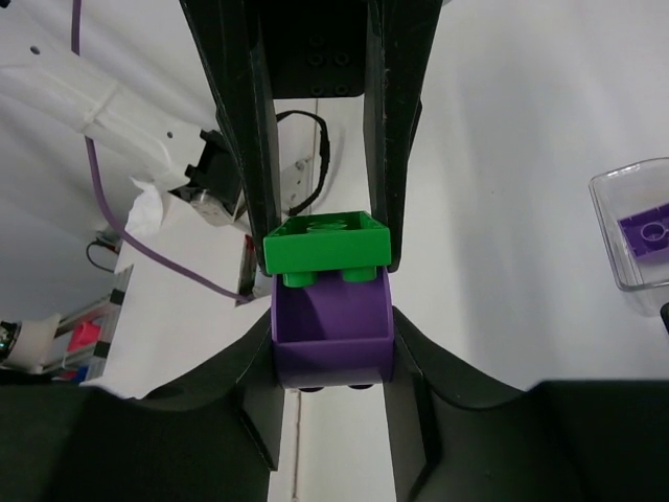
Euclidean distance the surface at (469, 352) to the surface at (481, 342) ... 0.5 inches
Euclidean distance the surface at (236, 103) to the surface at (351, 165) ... 17.1 inches
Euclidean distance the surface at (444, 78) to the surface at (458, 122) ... 3.1 inches
